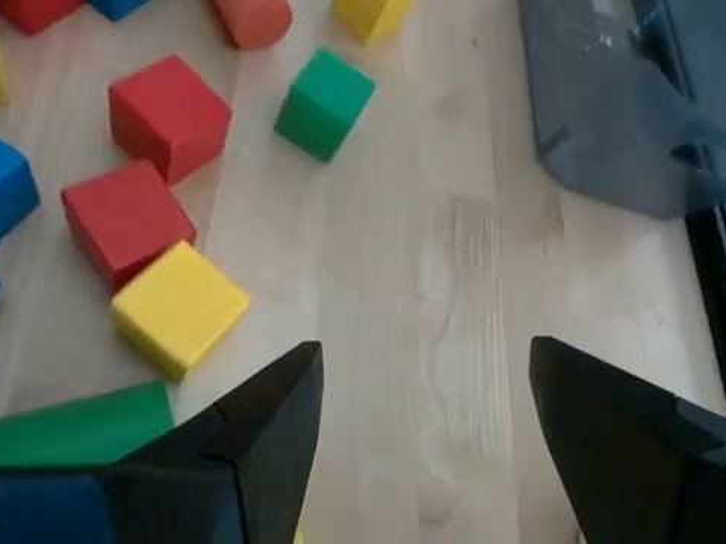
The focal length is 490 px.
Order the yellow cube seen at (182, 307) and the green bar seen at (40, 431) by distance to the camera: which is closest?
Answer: green bar
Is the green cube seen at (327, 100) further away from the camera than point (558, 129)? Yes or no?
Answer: no
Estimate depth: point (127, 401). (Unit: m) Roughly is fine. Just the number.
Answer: 0.14
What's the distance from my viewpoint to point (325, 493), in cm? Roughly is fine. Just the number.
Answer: 18
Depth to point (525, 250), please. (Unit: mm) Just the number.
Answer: 258
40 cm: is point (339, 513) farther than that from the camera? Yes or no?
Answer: no
